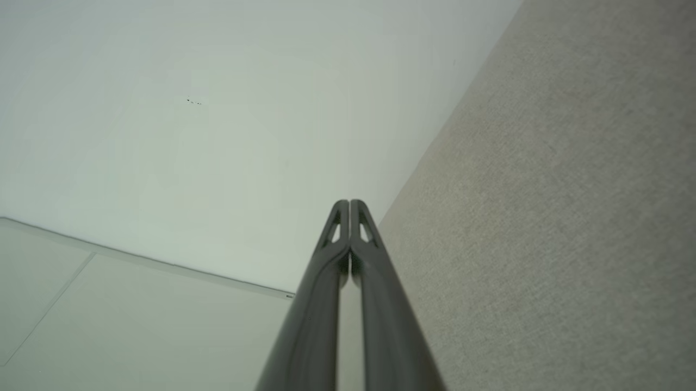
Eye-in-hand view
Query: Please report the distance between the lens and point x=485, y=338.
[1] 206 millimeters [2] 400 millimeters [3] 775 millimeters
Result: [1]
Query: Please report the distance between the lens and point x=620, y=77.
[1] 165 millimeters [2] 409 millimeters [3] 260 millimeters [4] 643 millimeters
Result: [1]
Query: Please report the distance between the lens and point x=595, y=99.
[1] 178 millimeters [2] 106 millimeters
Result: [1]
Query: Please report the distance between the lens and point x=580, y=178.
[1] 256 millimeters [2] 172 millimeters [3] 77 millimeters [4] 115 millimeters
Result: [2]
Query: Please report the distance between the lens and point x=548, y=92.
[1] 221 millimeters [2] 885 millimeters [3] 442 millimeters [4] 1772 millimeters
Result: [1]
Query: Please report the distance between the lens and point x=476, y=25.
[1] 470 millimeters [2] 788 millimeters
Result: [1]
